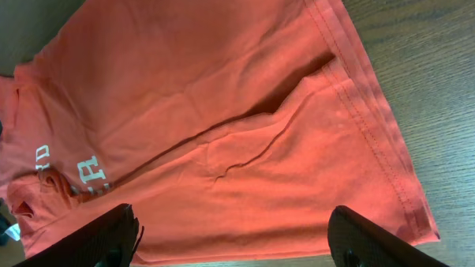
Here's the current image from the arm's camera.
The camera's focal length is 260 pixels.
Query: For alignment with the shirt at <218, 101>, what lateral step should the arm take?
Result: Around 0.015 meters left.
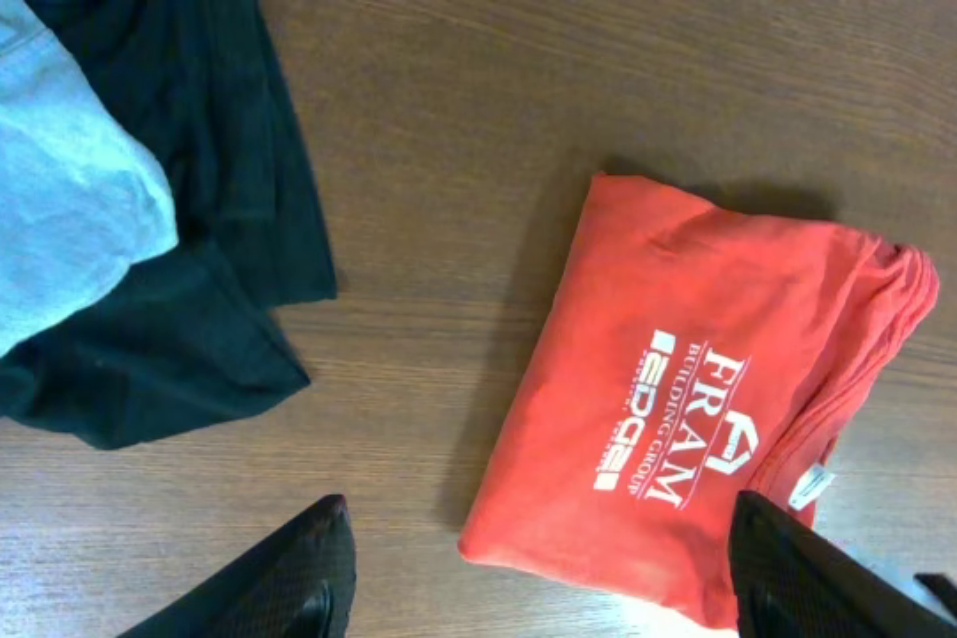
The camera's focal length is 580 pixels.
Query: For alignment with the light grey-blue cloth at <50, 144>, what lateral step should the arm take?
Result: Around 0.169 meters left.
